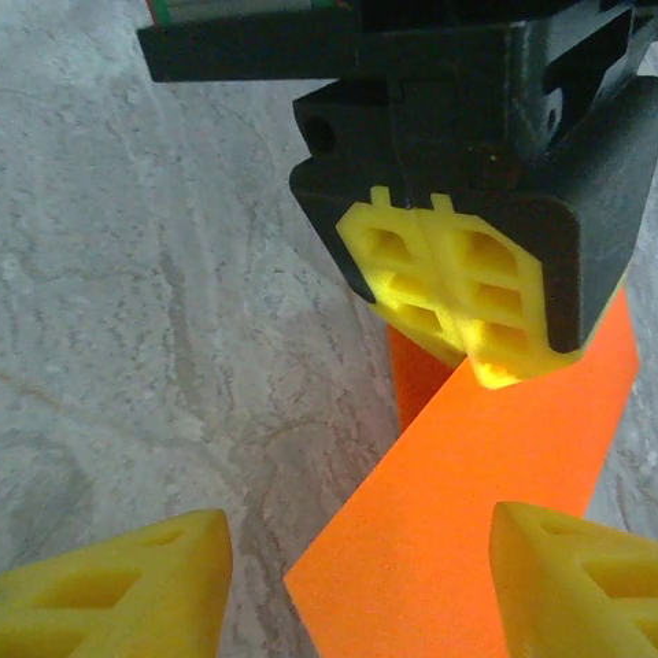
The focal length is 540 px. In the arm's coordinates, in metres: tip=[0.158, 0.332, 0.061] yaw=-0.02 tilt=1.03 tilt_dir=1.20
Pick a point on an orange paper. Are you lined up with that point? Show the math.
Orange paper: at (391, 583)
Where the gripper would land, going straight down: (360, 532)
Error right in the picture ≈ 0.010 m
Error up in the picture ≈ -0.007 m
Picture right, in the arm's axes = (cos(yaw), sin(yaw)) = (cos(-0.02), sin(-0.02)) = (1.000, -0.020)
Picture up, in the arm's axes = (-sin(yaw), cos(yaw)) = (0.020, 1.000)
Move = error right × picture right + error up × picture up = 0.010 × (1.000, -0.020) + (-0.007) × (0.020, 1.000) = (0.010, -0.007) m
New position = tip + move = (0.158, 0.332) + (0.010, -0.007) = (0.168, 0.325) m
Distance to move = √(0.010² + (-0.007)²) = 0.012 m
Lined up (within 0.02 m)? 0.012 < 0.02, so yes
